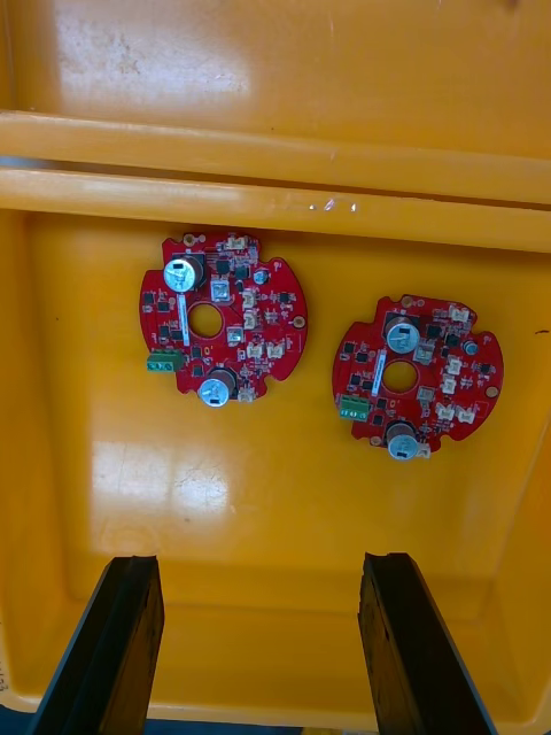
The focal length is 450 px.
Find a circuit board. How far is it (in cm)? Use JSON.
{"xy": [458, 379], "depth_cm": 24.5}
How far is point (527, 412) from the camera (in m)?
0.27
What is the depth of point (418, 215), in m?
0.17
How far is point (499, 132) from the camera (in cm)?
21.5
